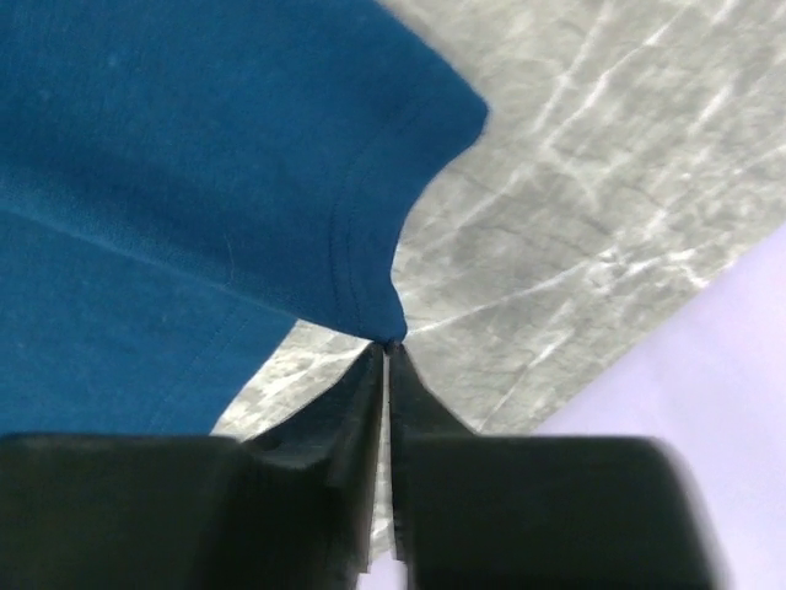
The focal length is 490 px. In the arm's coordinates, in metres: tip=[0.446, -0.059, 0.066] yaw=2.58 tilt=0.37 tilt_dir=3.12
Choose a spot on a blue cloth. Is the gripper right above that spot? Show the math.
Blue cloth: pixel (216, 162)
Going straight down, the gripper lands at: (352, 270)
Gap right in the image ≈ -0.038 m
Gap up in the image ≈ 0.048 m
Image right, in the arm's axes = (cos(yaw), sin(yaw)) = (cos(2.58), sin(2.58)) = (-0.846, 0.533)
Image up, in the arm's axes = (-sin(yaw), cos(yaw)) = (-0.533, -0.846)
Move = gap right * image right + gap up * image up = -0.038 * (-0.846, 0.533) + 0.048 * (-0.533, -0.846) = (0.007, -0.061) m
Goal = tip + move = (0.446, -0.059) + (0.007, -0.061) = (0.453, -0.120) m
Length of the move = sqrt(0.007^2 + (-0.061)^2) = 0.061 m
Lined up (within 0.02 m)? 0.061 >= 0.02, so no
